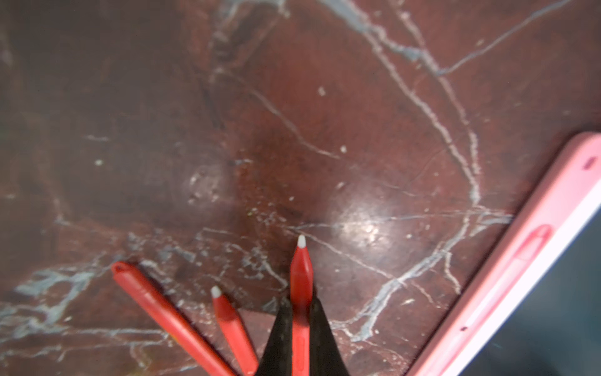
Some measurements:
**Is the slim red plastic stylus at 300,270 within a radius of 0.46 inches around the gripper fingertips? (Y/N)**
N

